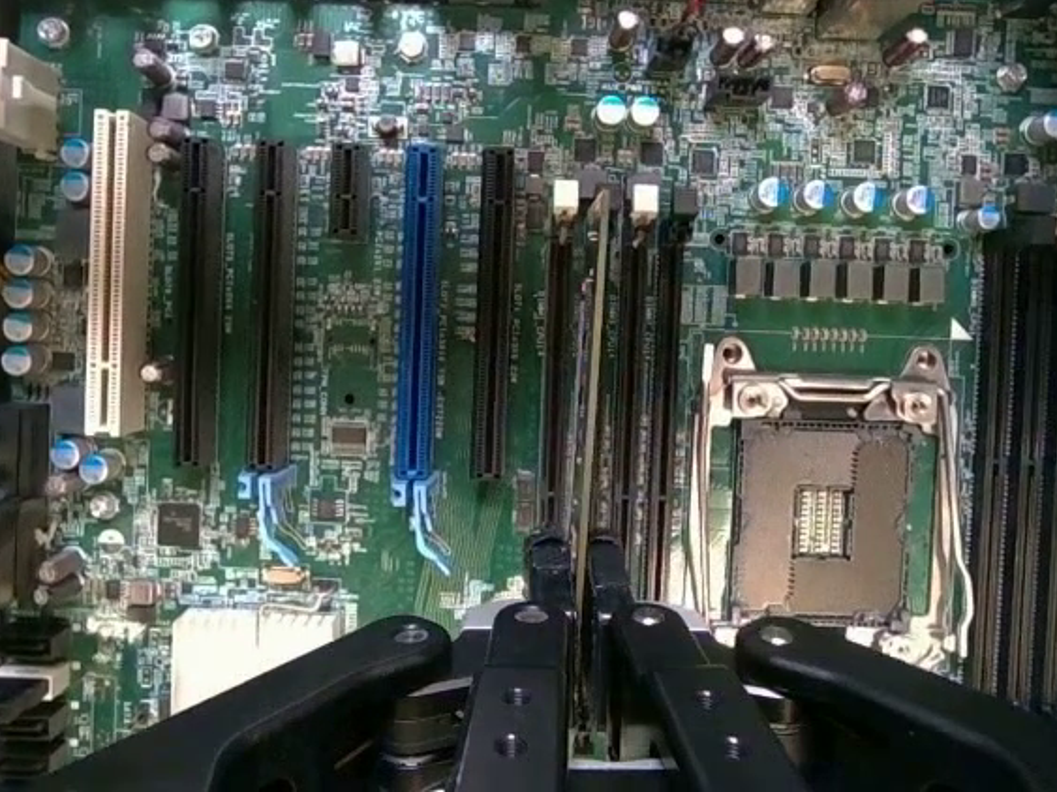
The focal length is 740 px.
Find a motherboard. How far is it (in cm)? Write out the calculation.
Location: (479, 276)
Edge pixels: (19, 373), (976, 344)
Size in the image = √((976 − 19)² + (373 − 344)²) = 957 px
Physical size ≈ 26.8 cm
Distance = focal length × physical size ÷ size in the image = 740 × 26.8 ÷ 957 = 20.7 cm
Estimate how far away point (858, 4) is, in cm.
18.8
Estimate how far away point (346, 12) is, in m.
0.207
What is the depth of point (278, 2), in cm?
20.7
